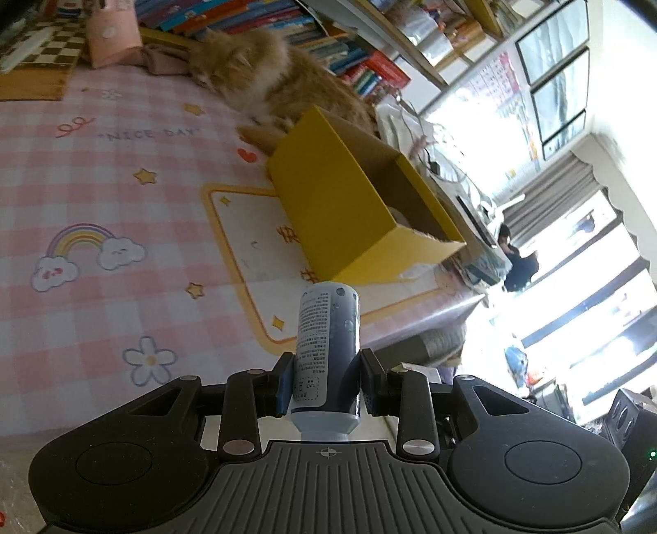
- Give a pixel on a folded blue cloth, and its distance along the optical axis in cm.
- The camera can't see the folded blue cloth from here.
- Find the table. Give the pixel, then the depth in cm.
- (x=122, y=185), 24.1 cm
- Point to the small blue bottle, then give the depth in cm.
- (x=326, y=349), 12.9 cm
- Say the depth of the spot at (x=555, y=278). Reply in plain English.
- The spot at (x=555, y=278) is at a depth of 317.7 cm.
